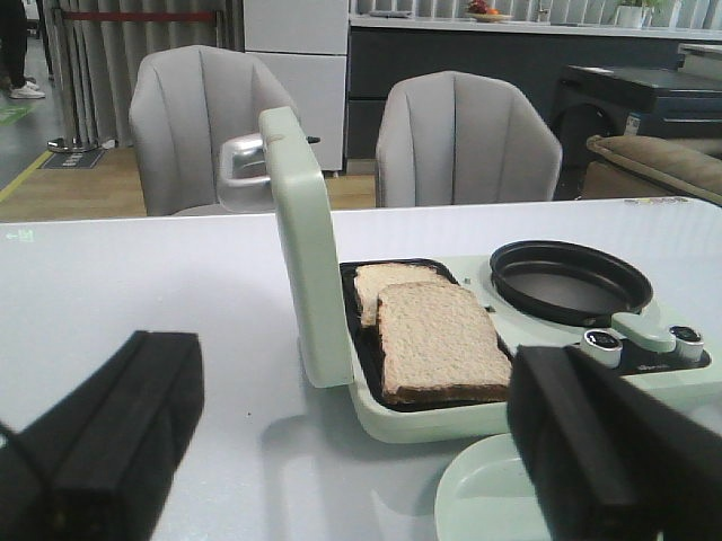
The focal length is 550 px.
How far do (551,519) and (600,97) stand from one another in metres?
2.50

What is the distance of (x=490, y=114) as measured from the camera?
143.5 centimetres

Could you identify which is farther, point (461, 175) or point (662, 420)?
point (461, 175)

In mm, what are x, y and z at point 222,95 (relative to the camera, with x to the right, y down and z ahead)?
(-417, -451, 1666)

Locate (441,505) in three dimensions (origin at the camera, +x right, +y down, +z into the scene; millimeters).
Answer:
(56, 182, 389)

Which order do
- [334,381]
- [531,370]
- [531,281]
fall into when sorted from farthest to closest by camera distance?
[531,281]
[334,381]
[531,370]

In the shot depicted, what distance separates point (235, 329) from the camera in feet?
2.00

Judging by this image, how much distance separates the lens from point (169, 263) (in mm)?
745

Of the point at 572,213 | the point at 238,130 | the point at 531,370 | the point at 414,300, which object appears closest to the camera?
the point at 531,370

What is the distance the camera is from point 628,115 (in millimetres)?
2157

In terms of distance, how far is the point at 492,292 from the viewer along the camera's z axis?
592 mm

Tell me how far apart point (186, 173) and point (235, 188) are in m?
1.37

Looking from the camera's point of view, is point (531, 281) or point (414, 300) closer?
point (414, 300)

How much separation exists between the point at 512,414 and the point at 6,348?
0.60 meters

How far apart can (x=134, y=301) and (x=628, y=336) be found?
0.53m

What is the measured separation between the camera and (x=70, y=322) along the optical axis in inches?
23.95

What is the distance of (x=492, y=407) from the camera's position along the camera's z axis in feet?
1.41

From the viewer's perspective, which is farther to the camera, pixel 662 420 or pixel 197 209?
pixel 197 209

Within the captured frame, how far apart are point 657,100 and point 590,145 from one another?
0.41m

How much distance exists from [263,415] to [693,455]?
457 mm

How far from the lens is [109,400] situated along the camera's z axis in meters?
0.08

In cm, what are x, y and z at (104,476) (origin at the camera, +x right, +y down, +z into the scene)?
(-3.2, 2.9, 7.0)

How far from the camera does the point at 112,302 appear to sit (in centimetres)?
64.8
